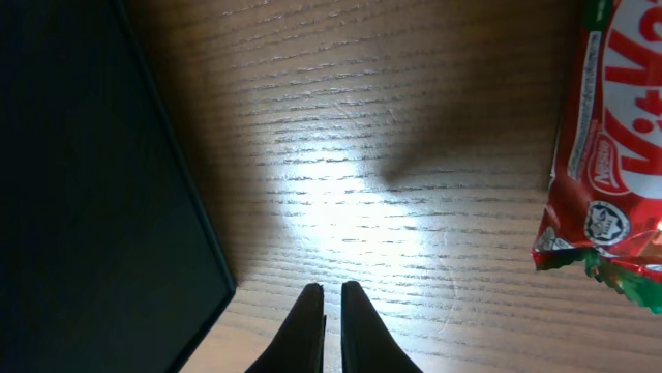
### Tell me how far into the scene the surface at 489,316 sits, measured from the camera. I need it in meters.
0.123 meters

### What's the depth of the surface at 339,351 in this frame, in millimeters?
160 millimeters

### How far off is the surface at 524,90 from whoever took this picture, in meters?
0.087 meters

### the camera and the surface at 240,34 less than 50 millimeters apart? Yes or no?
no

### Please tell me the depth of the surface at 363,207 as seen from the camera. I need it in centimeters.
11.9 centimeters

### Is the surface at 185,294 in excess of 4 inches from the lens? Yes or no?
yes

